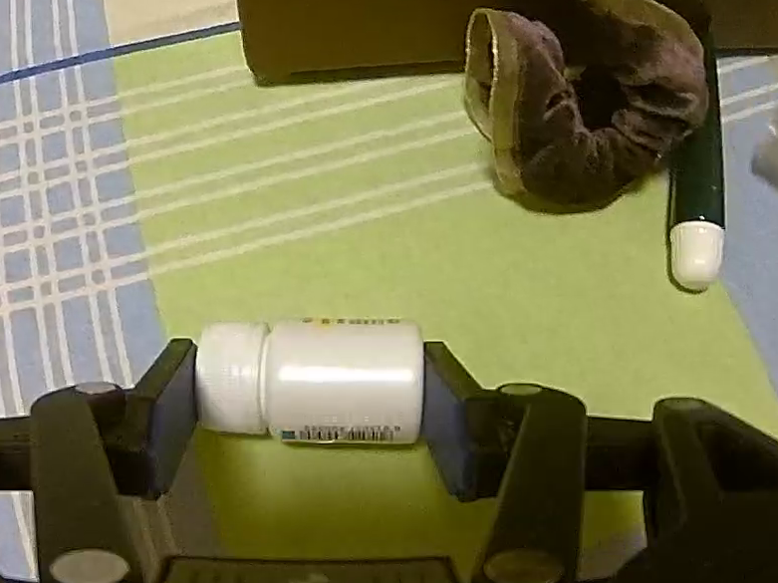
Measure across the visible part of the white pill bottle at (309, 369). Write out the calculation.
Real size ≈ 2.5 cm
Edge pixels: (308, 441), (310, 319)
Apparent size = √((310 - 308)² + (441 - 319)²) = 122 px
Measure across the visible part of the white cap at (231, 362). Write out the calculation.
Real size ≈ 2.2 cm
Edge pixels: (230, 431), (232, 322)
Apparent size = √((232 - 230)² + (431 - 322)²) = 109 px
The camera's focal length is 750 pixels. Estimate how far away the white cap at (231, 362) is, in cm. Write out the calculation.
Depth = focal length · real size / apparent size = 750 · 2.2 / 109 = 15.1 cm
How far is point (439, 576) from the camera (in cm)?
6.1
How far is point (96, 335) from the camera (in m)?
0.182
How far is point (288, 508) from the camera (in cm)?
16.1
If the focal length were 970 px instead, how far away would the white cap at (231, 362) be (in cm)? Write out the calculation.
Depth = focal length · real size / apparent size = 970 · 2.2 / 109 = 19.6 cm
